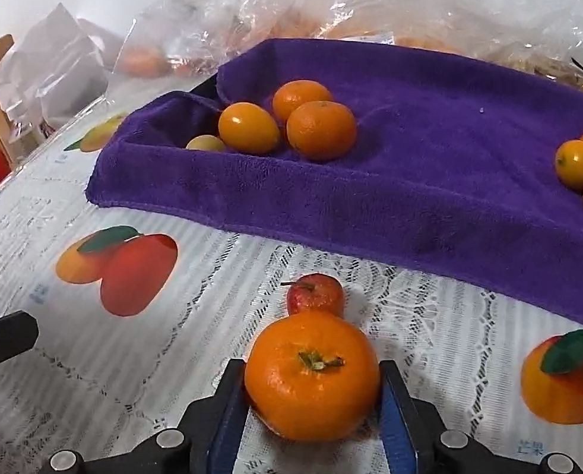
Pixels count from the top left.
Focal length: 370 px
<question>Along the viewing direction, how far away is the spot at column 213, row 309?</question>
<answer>Approx. 0.154m.</answer>
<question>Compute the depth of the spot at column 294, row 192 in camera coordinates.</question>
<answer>Approx. 0.160m.</answer>
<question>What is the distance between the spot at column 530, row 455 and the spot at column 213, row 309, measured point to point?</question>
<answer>Approx. 0.141m.</answer>
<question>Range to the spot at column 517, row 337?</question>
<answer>Approx. 0.125m.</answer>
